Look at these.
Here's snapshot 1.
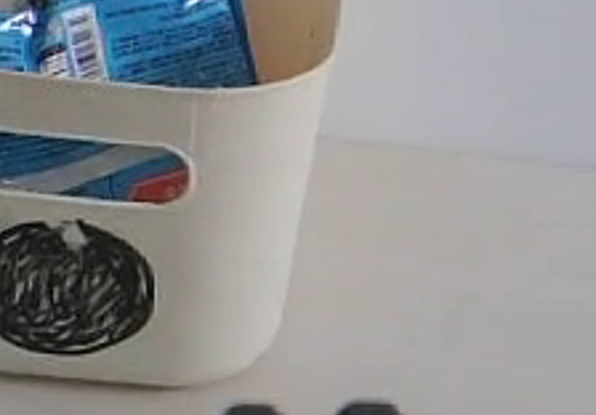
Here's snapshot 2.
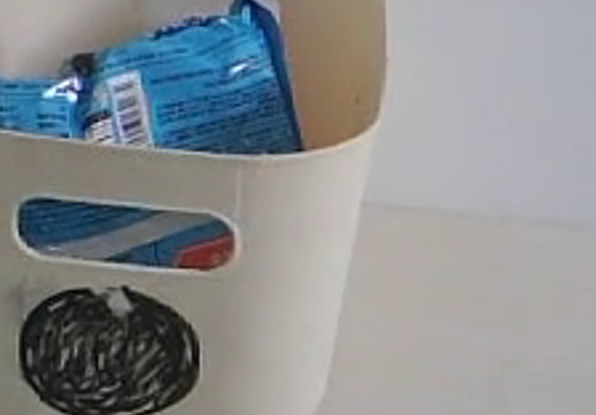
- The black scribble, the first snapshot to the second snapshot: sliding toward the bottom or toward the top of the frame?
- toward the bottom
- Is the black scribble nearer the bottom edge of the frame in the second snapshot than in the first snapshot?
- yes
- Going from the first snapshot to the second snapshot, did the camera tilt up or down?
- up
